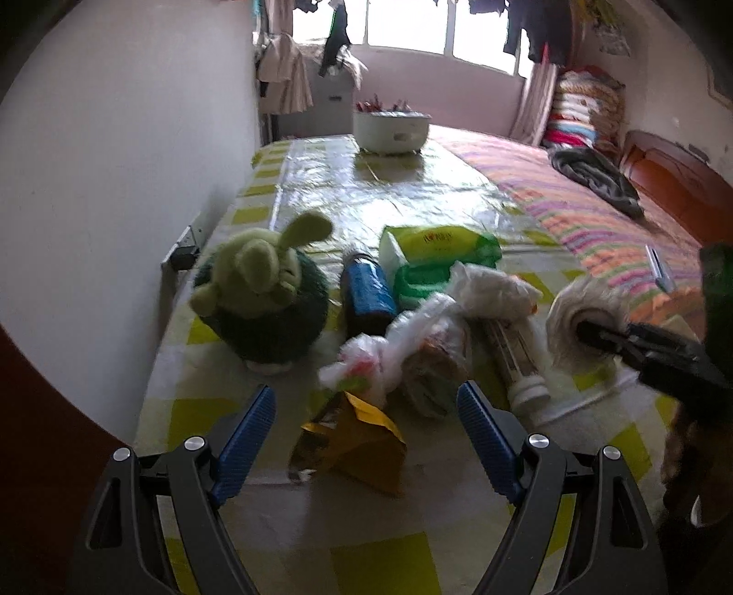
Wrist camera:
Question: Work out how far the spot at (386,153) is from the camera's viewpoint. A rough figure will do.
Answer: About 25 in

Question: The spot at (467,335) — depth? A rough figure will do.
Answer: About 7 in

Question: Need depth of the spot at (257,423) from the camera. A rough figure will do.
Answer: About 4 in

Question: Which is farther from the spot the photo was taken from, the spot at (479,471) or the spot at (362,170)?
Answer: The spot at (362,170)

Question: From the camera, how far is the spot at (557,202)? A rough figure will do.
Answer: About 20 in

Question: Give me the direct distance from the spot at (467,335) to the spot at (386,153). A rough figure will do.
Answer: About 24 in

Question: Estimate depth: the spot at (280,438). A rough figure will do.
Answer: About 6 in

